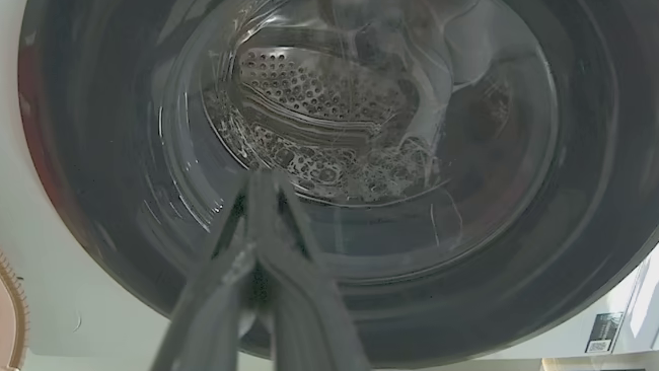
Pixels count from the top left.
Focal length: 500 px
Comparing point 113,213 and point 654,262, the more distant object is point 654,262.
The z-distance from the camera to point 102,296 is 0.525m.
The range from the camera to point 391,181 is 0.455m.
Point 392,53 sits 0.383m from the camera.
